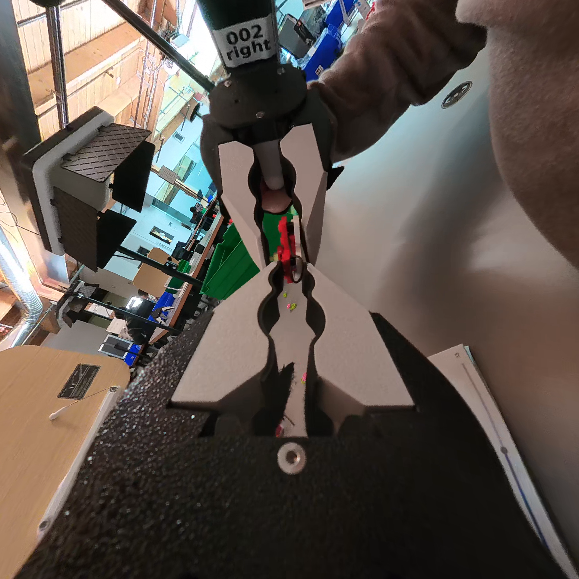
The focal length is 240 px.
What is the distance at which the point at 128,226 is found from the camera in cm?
66.8

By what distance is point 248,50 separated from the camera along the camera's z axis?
16.9 centimetres

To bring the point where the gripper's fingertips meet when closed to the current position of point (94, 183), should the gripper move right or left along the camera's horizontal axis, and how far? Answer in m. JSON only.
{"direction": "left", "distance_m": 0.395}

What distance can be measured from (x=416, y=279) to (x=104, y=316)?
6133 mm

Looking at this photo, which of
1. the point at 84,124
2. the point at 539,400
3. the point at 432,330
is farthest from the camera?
the point at 84,124

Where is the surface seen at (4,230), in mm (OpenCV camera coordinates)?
(-3722, -773, 3171)

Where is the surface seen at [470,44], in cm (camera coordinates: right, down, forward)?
(16.6, -22.5, 22.3)

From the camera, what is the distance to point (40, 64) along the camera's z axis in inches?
125.80

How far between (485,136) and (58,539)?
37.0 centimetres

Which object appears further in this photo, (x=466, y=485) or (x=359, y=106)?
(x=359, y=106)

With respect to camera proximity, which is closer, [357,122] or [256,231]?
[256,231]

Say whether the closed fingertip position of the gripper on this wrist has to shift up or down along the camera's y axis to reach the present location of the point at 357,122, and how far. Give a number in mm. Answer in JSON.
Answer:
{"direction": "up", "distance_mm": 157}

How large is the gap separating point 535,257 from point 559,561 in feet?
0.527

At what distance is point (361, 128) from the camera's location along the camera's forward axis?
256 mm

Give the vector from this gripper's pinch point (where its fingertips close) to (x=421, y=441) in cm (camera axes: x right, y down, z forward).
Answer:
(3.0, 5.0, -9.6)

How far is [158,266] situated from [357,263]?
1.981ft

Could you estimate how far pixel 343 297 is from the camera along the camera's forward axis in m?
0.104

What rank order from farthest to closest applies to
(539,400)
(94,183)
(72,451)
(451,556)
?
(94,183), (72,451), (539,400), (451,556)

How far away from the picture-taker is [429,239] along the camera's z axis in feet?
0.798

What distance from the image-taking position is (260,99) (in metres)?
0.174

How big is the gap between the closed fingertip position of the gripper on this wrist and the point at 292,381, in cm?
21.0

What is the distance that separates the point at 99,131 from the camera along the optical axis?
1.470 feet

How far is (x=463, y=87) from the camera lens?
0.307 meters

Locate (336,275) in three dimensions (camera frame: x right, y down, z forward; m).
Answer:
(0.066, -0.020, 0.344)

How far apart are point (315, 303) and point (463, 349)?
13.7 centimetres

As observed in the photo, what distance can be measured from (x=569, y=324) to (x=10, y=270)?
5.336 m

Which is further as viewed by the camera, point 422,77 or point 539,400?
point 422,77
